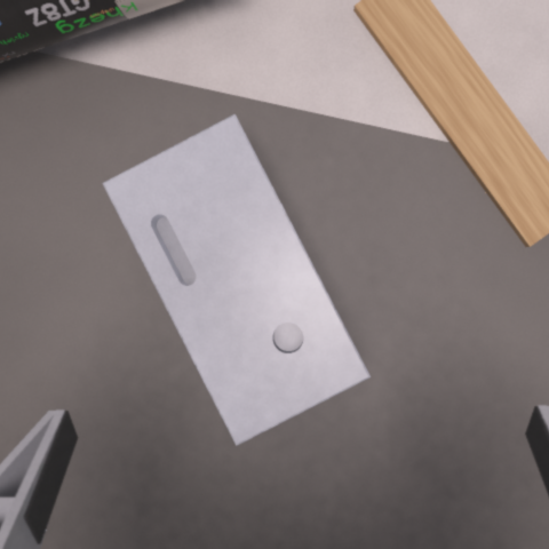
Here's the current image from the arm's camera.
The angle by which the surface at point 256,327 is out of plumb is 90 deg.
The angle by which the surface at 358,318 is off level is 0 deg.
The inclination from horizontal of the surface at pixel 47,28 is 84 deg.
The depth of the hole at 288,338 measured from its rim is 0.006 m.
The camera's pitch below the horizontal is 87 deg.
